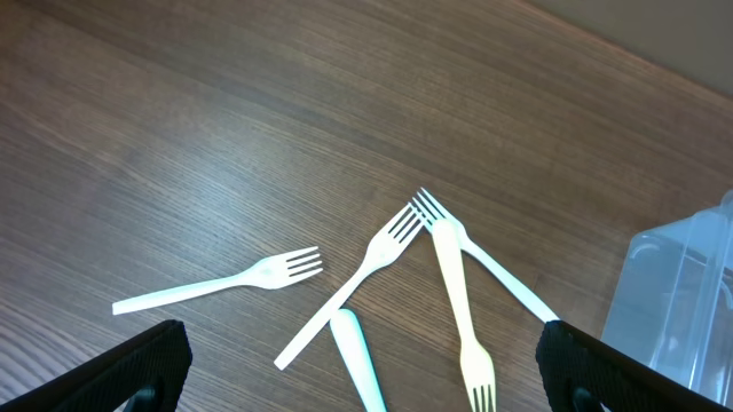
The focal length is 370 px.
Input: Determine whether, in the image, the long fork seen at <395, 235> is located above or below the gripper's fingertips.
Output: above
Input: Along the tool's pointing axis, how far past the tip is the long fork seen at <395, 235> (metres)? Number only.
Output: 0.213
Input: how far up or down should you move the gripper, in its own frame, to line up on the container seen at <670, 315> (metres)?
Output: 0.114 down
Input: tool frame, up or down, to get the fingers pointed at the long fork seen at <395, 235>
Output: down
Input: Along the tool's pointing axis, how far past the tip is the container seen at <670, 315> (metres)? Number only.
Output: 0.132
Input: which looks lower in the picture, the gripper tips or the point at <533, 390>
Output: the point at <533, 390>
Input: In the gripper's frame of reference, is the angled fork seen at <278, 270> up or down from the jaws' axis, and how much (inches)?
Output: 4.4 down
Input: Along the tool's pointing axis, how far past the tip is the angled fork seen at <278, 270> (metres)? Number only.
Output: 0.183
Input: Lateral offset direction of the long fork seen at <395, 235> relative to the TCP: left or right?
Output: right
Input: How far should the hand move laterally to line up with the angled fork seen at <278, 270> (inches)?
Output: 2.9 left
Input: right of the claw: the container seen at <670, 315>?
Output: yes
